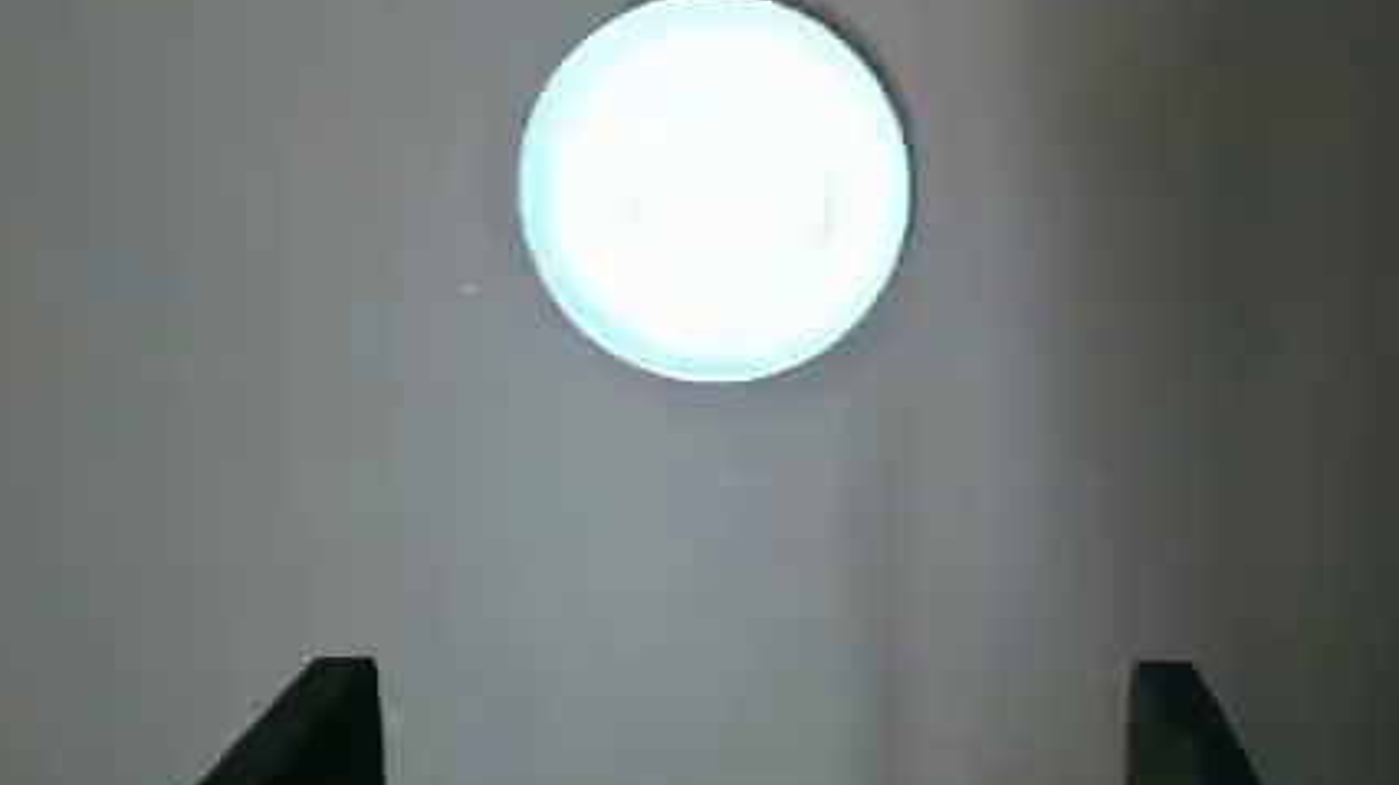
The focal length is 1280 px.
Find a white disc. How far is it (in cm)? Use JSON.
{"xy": [717, 159], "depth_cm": 62.0}
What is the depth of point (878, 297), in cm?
62.4
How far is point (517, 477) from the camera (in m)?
0.640
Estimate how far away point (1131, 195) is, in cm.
61.5
